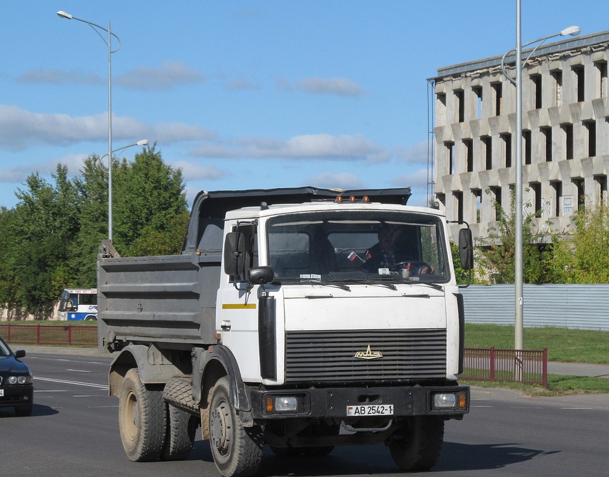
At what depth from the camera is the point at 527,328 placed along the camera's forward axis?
4704cm

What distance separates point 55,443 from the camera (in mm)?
13774

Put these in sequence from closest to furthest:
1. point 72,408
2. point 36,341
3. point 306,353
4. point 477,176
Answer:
point 306,353 → point 72,408 → point 36,341 → point 477,176

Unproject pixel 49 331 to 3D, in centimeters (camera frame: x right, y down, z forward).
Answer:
(-1085, 394, 4478)

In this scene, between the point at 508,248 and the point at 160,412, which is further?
the point at 508,248

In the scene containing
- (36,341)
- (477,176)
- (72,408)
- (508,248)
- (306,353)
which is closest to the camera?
(306,353)

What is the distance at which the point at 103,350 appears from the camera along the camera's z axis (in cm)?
1345

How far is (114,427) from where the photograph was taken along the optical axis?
15.8 m

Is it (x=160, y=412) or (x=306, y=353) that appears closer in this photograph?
(x=306, y=353)

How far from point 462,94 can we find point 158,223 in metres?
23.4

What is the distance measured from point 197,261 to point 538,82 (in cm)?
5774

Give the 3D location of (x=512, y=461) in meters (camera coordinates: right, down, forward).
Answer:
(2.33, 2.49, 11.82)

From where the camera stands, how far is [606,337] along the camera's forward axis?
133ft

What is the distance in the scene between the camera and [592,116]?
201ft

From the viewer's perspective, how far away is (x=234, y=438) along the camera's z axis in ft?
32.7

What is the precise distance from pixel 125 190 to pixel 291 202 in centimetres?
6766

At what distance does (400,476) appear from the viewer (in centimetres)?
1055

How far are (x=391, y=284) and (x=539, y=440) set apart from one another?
527 cm

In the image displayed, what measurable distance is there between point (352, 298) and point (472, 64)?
61.8m

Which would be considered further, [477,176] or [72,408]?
[477,176]

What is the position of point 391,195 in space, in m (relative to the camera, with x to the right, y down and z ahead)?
(0.97, -0.47, 11.73)

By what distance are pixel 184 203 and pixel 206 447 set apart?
6537 centimetres

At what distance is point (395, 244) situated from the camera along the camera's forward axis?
33.5 feet
